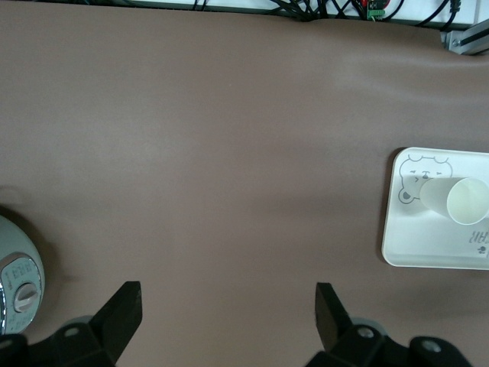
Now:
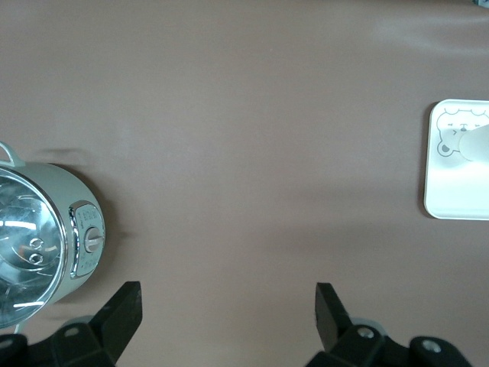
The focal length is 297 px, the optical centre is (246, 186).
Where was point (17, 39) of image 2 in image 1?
out of view
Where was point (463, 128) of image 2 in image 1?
[425, 176]
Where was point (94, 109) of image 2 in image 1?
[29, 143]
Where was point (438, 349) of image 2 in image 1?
on the gripper
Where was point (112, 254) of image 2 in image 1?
[54, 298]
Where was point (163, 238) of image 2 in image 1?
[110, 283]
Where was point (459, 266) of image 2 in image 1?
[411, 309]
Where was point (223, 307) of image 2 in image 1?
[175, 351]
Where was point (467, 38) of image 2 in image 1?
[435, 83]
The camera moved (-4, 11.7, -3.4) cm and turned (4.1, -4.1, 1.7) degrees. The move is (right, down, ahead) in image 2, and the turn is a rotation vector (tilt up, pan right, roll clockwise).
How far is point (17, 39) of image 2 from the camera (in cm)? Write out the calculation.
Same point in image 1: out of view, so can't triangulate
Depth ≈ 53.9 cm
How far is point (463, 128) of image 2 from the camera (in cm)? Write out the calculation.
Same point in image 1: (425, 176)
Lens distortion: small
Without the rotation = (425, 176) rotated by (-4.1, 4.1, -1.7) degrees = (455, 191)
Parallax in y = 191 - 128 = 63 px
Pixels from centre = 191 - 186 = 5 px
Depth = (focal length · move down - pixels from centre · move ahead) / parallax = (297 · 11.7 - 5 · (-3.4)) / 63 = (3474.9 - (-17)) / 63 = 3491.9 / 63 = 55.4 cm
